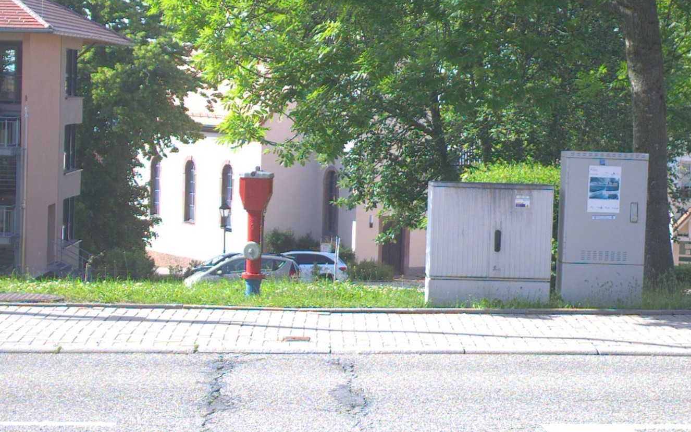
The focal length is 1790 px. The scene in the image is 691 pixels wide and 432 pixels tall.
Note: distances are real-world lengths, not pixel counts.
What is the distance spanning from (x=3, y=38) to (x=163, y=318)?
181 feet

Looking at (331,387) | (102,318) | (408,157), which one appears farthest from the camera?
(408,157)

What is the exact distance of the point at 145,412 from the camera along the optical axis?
10586 millimetres

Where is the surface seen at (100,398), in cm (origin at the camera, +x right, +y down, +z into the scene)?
(-152, 112, 1114)

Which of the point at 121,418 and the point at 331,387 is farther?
the point at 331,387

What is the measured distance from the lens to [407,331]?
1453cm

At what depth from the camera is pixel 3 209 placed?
6426 cm

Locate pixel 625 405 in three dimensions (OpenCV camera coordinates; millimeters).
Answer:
(1743, 1170, 11089)

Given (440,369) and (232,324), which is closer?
(440,369)

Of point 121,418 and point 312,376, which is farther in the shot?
point 312,376

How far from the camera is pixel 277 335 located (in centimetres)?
1413

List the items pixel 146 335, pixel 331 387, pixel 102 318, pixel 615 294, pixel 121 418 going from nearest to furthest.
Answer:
pixel 121 418 < pixel 331 387 < pixel 146 335 < pixel 102 318 < pixel 615 294

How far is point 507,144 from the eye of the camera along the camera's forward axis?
2948cm

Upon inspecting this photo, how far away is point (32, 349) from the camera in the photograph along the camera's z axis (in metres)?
13.3

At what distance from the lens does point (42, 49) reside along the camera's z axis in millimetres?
63081

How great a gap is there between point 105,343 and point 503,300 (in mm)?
3962

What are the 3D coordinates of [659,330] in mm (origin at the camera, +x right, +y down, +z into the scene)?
(2618, 947, 14838)

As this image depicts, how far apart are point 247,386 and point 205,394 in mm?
461

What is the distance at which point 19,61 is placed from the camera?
6900 centimetres

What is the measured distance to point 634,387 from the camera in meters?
11.9

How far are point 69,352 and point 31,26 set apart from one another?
50277 mm

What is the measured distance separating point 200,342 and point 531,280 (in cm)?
362

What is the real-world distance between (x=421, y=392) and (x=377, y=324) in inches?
144
